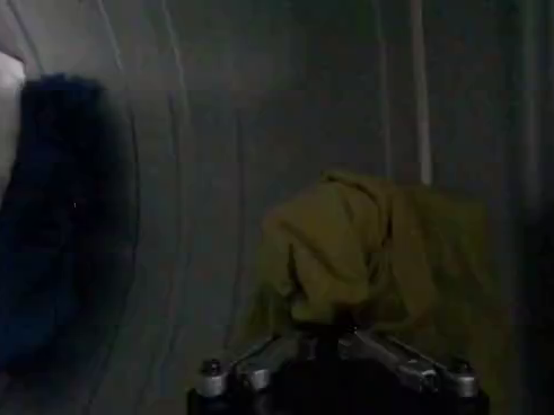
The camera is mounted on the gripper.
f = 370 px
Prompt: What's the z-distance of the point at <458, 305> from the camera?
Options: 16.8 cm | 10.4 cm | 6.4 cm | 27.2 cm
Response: 16.8 cm

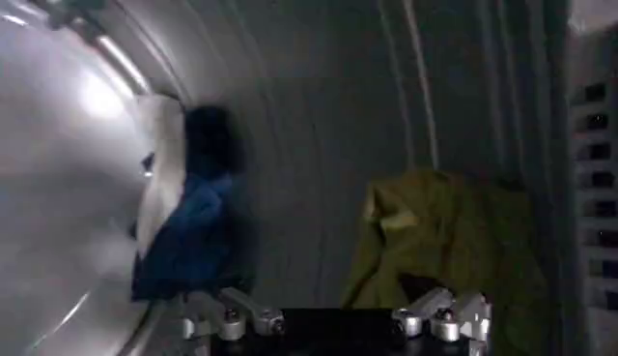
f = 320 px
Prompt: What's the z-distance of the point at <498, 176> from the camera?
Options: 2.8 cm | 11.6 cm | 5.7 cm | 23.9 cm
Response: 23.9 cm

